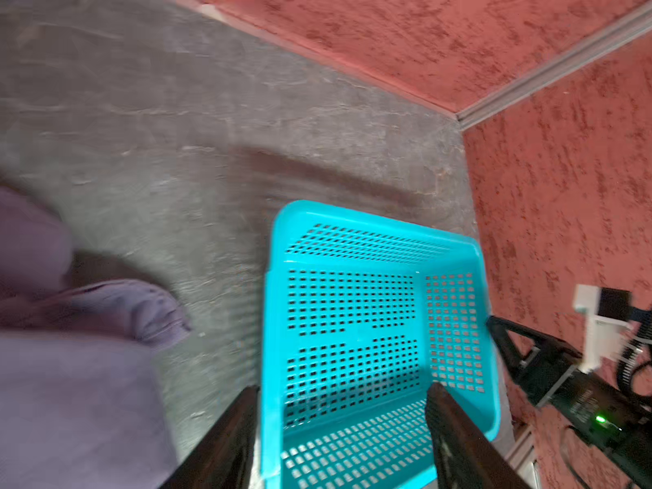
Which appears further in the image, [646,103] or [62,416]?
[646,103]

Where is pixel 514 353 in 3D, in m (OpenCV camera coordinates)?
(0.237, 0.128, 0.332)

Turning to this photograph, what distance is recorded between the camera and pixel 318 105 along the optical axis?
41.6cm

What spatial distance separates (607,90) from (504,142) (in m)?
0.193

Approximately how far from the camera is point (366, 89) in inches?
18.89

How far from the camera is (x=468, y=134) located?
0.724 m

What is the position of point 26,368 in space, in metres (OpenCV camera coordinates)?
(-0.154, 0.060, 0.151)

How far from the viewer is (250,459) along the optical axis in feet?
0.291

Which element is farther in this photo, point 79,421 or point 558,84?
point 558,84

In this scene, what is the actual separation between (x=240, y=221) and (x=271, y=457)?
217mm

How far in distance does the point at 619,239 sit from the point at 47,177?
83.4 centimetres

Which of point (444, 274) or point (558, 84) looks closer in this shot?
point (444, 274)

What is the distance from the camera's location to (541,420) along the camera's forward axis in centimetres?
59.6

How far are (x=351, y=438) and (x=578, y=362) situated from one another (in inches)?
10.29

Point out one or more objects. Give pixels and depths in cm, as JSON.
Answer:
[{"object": "trousers", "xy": [38, 381], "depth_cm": 15.2}, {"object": "basket", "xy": [270, 321], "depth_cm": 21.9}]

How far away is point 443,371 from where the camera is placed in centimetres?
44.0

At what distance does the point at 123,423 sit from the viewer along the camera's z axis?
0.589 feet

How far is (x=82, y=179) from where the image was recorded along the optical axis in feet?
0.836
